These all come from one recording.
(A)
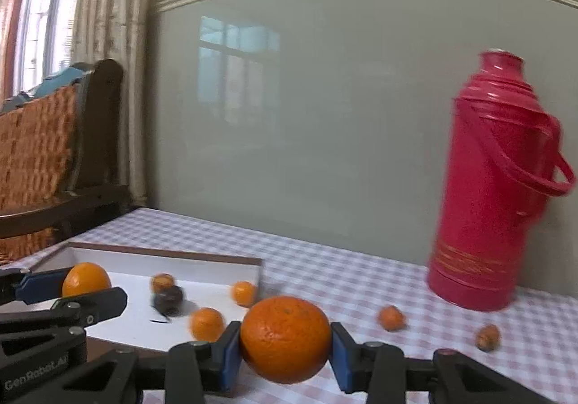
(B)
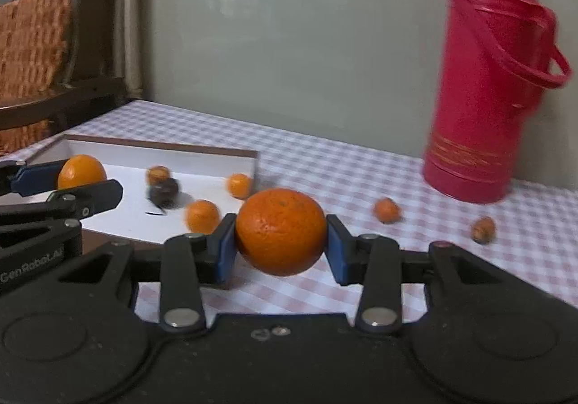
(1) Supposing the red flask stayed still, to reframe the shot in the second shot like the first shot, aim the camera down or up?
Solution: Up.
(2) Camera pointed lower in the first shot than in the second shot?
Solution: No.
